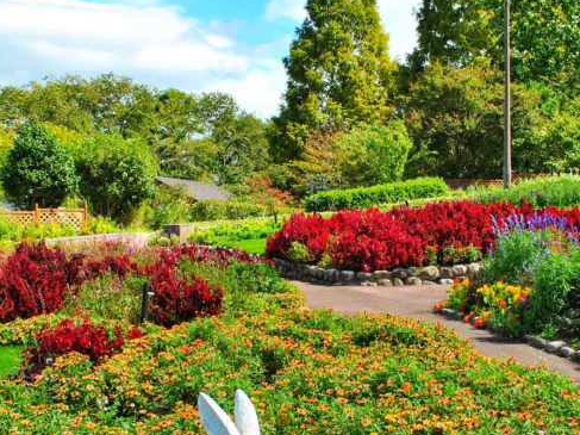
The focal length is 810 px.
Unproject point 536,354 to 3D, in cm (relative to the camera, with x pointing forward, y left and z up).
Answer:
(855, -262, -146)

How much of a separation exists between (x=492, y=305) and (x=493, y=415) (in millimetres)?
5131

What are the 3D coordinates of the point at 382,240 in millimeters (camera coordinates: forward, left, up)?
(14050, -1615, -397)

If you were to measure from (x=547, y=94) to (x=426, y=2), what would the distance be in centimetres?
872

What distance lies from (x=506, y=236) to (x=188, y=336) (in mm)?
5081

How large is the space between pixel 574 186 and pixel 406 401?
17.3 metres

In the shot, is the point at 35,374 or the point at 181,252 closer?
the point at 35,374

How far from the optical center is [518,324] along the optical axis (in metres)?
9.38

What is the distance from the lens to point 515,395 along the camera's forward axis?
18.3ft

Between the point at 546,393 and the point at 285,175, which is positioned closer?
the point at 546,393

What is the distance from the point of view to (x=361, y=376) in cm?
605

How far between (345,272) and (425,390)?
27.1 ft

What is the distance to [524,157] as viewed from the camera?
111ft

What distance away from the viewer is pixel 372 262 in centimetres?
1380

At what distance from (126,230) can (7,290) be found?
18.0 meters

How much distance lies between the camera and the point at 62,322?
8234 millimetres

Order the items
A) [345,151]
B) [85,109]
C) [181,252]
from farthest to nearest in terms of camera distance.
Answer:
[85,109]
[345,151]
[181,252]

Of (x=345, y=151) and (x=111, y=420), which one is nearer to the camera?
(x=111, y=420)

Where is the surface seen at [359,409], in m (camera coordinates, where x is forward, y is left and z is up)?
(5.19, -0.45, -1.24)

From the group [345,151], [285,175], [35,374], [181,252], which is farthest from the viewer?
[285,175]

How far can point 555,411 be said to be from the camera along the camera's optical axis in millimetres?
5334

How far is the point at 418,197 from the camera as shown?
2532 centimetres

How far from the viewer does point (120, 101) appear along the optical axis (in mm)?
58787
